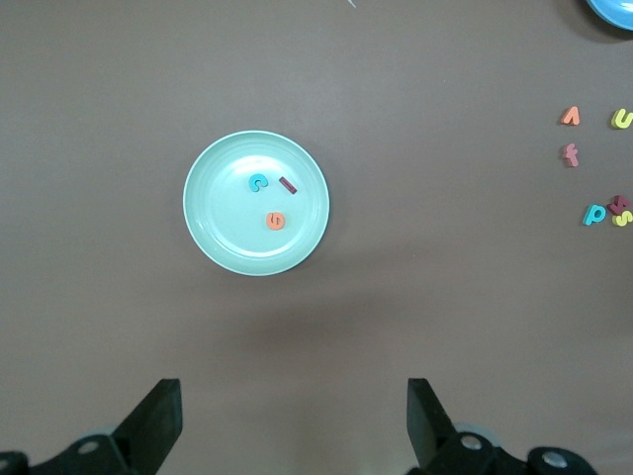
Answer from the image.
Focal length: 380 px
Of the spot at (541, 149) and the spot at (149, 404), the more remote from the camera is the spot at (541, 149).
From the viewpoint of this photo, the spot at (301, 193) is 53.4 cm away.
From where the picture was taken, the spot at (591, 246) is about 57.5 cm away.
